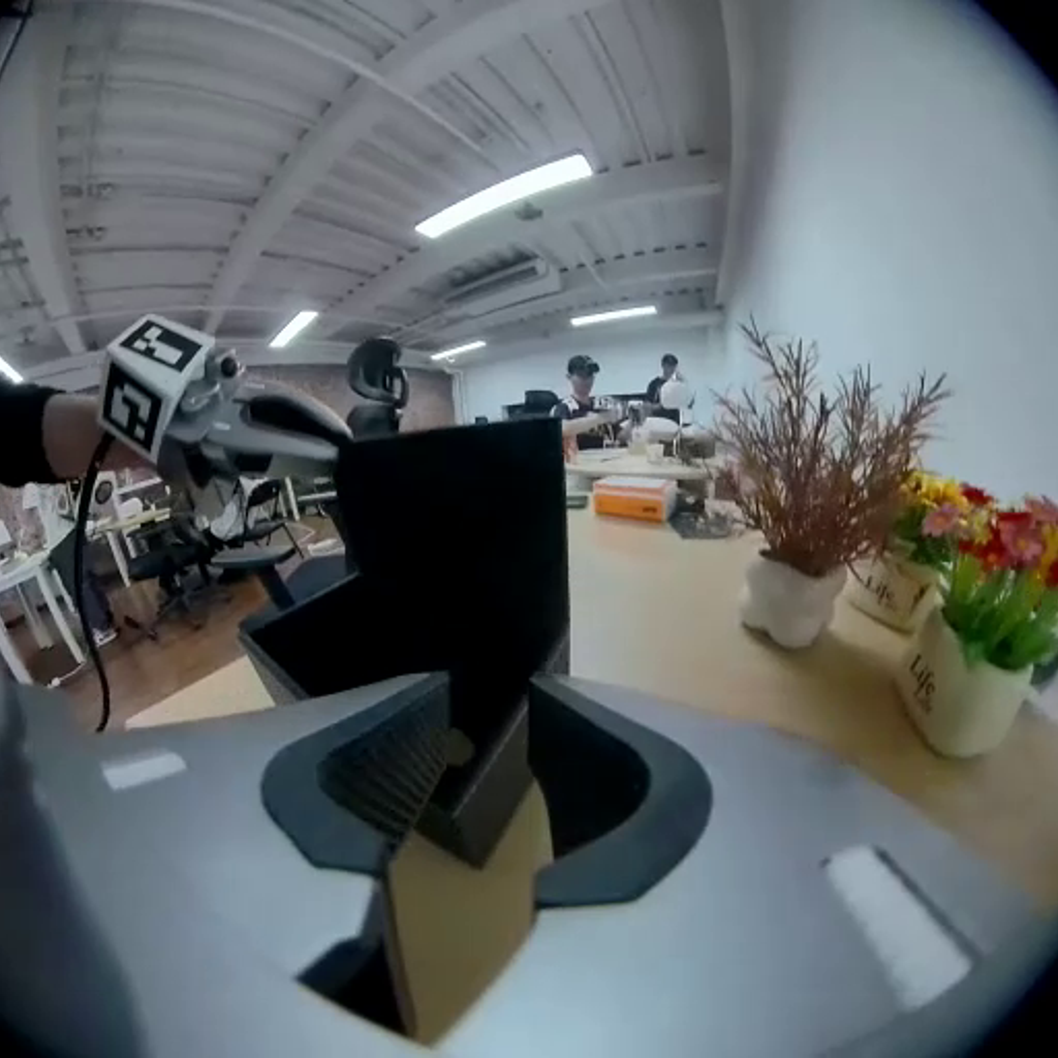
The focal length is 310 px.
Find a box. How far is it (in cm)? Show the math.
Pixel: (627, 496)
Opposite edges: (593, 492), (675, 502)
Apparent size = √((675 − 593)² + (502 − 492)²) = 83 px
Physical size ≈ 17.3 cm
Depth = focal length × physical size / apparent size = 310 × 17.3 / 83 = 64.6 cm
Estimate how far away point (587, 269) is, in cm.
349.1
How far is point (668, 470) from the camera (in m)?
1.134
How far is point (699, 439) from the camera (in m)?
1.338
